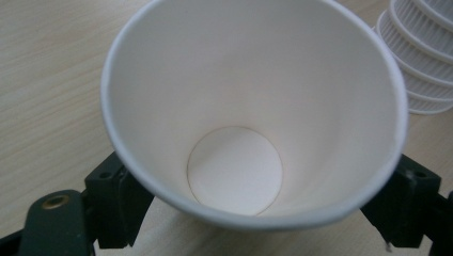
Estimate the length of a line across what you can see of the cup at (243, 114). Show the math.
Real span ≈ 8.1 cm
Opposite edges: (103, 114), (407, 114)
Span in pixels = 407 - 103 = 304 px
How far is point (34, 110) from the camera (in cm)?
15.8
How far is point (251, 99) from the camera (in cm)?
11.4
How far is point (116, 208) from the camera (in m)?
0.07
